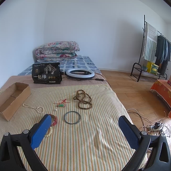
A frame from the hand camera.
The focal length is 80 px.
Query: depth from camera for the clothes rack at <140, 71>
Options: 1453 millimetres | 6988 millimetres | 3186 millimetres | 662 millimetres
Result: 1453 millimetres
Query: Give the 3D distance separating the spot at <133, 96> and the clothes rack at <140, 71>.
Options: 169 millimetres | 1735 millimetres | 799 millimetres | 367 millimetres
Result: 799 millimetres
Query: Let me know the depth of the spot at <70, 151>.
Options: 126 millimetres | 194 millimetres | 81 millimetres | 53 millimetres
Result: 194 millimetres
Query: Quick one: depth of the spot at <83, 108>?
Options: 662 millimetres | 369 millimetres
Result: 369 millimetres
